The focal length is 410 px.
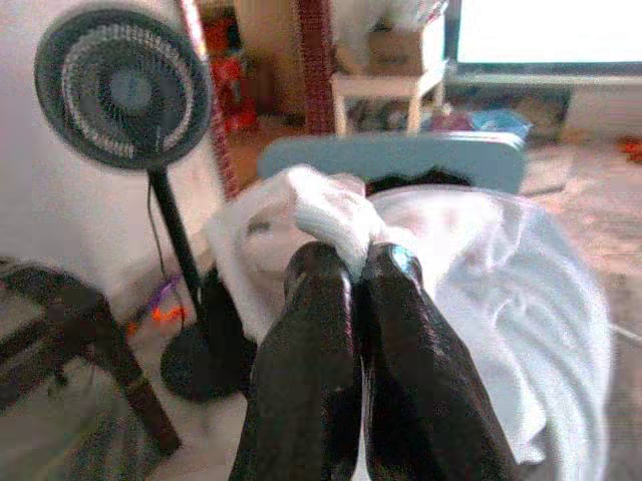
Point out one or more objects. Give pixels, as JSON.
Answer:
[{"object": "light blue chair", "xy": [401, 159]}]

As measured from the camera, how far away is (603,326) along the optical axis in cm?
28.7

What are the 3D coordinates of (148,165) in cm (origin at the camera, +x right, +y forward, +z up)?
(-29.3, 67.9, 12.5)

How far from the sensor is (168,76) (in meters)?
0.666

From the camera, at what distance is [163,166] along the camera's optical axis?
0.691m

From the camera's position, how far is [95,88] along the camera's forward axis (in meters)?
0.629

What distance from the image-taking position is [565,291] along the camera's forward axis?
0.278 metres

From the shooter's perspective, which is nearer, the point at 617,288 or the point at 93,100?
the point at 93,100

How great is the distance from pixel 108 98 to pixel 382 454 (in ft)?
2.361

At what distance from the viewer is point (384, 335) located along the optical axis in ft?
0.213

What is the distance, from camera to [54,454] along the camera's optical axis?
890 mm

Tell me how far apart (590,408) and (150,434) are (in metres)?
0.811

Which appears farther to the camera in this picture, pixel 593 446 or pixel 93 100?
pixel 93 100

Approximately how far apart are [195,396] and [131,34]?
74.8 centimetres

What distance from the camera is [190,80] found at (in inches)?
26.49

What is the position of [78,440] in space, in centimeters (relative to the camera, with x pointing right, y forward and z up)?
(-55.2, 91.4, -44.7)

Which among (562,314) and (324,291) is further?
(562,314)

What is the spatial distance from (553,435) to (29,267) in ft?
2.783
